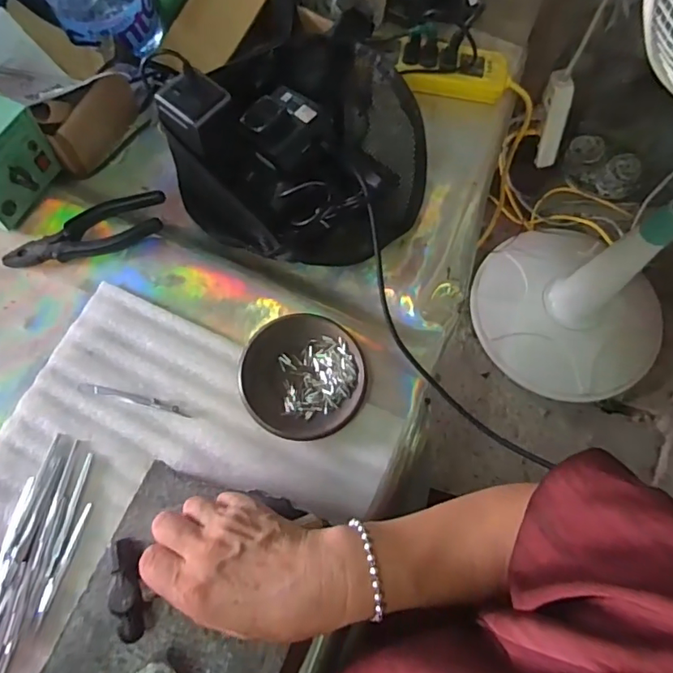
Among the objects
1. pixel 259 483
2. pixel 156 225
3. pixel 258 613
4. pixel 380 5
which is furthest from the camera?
pixel 380 5

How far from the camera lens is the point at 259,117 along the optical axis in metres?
0.505

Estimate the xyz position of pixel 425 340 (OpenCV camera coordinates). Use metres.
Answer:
(0.089, 0.003, 0.528)

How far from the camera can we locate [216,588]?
0.319 m

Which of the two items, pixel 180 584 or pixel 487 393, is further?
pixel 487 393

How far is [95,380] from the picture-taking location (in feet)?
1.560

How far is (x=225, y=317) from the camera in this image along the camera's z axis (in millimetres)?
510

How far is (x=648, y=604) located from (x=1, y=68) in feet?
2.245

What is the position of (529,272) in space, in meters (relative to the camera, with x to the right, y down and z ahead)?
(0.402, -0.135, 1.090)

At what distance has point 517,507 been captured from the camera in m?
0.367

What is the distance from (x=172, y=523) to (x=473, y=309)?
86.1cm

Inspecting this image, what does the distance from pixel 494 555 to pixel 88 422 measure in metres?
0.352

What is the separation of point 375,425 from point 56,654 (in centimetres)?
29.1

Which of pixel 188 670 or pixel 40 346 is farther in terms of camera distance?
pixel 40 346

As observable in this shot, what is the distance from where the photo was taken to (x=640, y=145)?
1181 millimetres

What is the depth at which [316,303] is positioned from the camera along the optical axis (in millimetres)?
525

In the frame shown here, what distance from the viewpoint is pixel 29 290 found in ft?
1.645

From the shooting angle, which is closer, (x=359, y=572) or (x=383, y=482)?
(x=359, y=572)

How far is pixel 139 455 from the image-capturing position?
459 millimetres

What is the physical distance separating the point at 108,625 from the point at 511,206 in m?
1.006

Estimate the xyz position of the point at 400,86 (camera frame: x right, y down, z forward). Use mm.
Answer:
(64, -250, 504)

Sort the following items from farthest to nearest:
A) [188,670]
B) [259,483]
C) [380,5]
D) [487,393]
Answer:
[487,393] → [380,5] → [259,483] → [188,670]

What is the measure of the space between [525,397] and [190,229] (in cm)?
76.2
